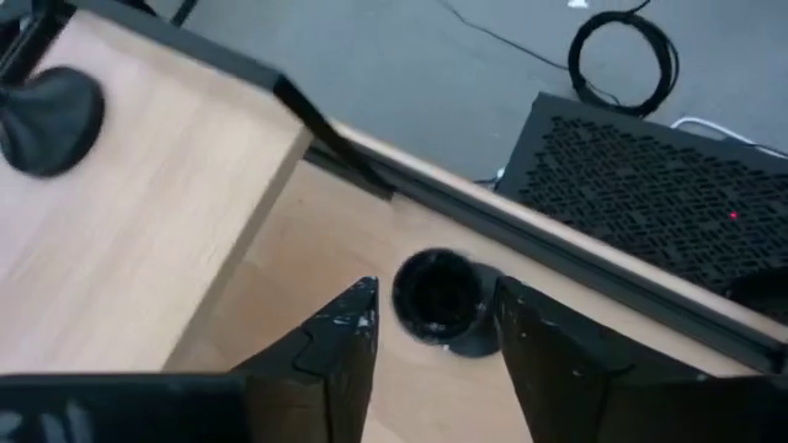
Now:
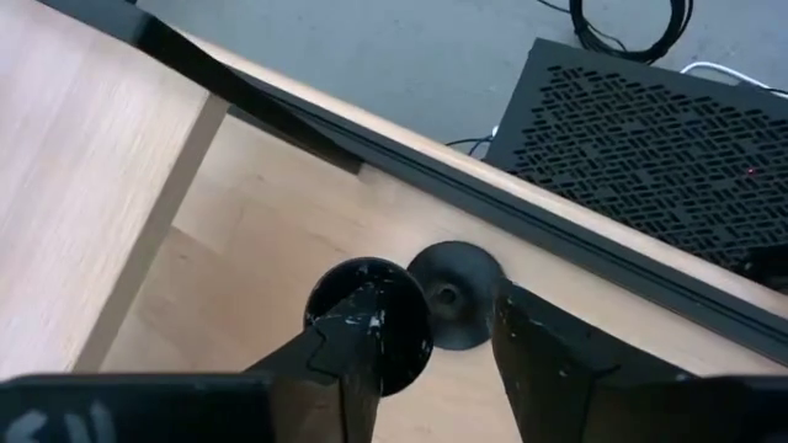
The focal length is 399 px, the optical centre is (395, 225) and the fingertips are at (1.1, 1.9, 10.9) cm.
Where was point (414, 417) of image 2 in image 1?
[431, 414]
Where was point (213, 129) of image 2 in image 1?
[298, 157]
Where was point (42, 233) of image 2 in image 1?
[160, 229]
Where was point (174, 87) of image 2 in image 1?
[275, 122]
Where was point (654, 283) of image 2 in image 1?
[654, 302]
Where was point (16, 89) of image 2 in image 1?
[142, 121]
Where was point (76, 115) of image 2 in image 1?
[193, 141]
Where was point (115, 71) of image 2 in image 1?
[227, 108]
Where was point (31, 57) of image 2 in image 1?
[158, 96]
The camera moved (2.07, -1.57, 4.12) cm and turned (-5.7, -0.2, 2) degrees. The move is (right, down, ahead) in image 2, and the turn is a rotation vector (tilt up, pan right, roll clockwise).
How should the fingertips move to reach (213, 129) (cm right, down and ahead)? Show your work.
Match in image 1: (298, 157)
Lens distortion: small
Corrected for the turn = (298, 157) rotated by (5.7, 0.2, -2) degrees = (294, 119)
Parallax in x = 294 - 213 = 81 px
Pixels from centre = 294 - 395 = -101 px
Depth = (focal length * move right - pixels from centre * move ahead) / parallax = (399 * 2.07 - (-101) * 4.12) / 81 = (825.93 - (-416.12)) / 81 = 1242.05 / 81 = 15.3 cm
Right of the camera = (x - centre x) * depth / focal length = (213 - 395) * 15.3 / 399 = -7.0 cm
Down from the camera = (y - centre y) * depth / focal length = (129 - 225) * 15.3 / 399 = -3.7 cm
Offset = (right, down, depth) - fingertips = (-7.0, -3.7, 15.3) - (1.1, 1.9, 10.9) = (-8.1, -5.6, 4.4) cm
Between the fingers? no
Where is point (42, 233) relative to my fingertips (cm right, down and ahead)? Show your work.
Match in image 1: (160, 229)
Lens distortion: small
Corrected for the turn = (160, 229) rotated by (5.7, 0.2, -2) degrees = (161, 197)
Parallax in x = 161 - 42 = 119 px
Pixels from centre = 161 - 395 = -234 px
Depth = (focal length * move right - pixels from centre * move ahead) / parallax = (399 * 2.07 - (-234) * 4.12) / 119 = (825.93 - (-964.08)) / 119 = 1790.01 / 119 = 15.0 cm
Right of the camera ≈ -13.5 cm
Down from the camera ≈ 0.3 cm
Offset = (right, down, depth) - fingertips = (-13.5, 0.3, 15.0) - (1.1, 1.9, 10.9) = (-14.6, -1.6, 4.1) cm
Between the fingers? no
